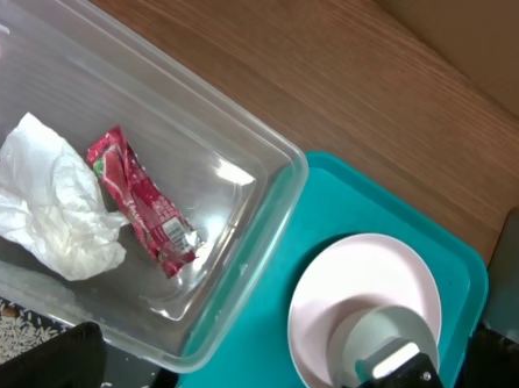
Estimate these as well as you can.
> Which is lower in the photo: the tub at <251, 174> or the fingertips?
The fingertips are lower in the photo.
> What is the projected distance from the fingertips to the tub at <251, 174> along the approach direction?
Looks like 0.289 metres.
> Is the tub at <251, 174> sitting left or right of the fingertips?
Left, judging by the image.
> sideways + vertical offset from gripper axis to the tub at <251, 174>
Shift 0.037 metres left and 0.064 metres down.
